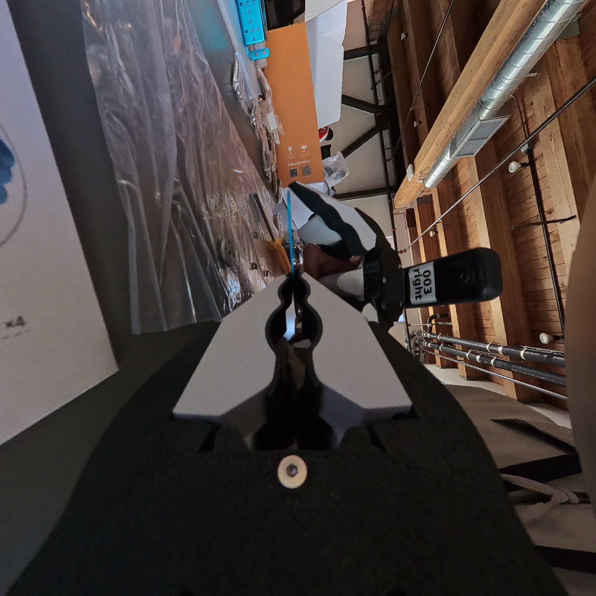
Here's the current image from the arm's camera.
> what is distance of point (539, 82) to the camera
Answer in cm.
252.9 centimetres
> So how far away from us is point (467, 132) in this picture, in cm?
304.3 centimetres
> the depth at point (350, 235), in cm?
22.0 centimetres
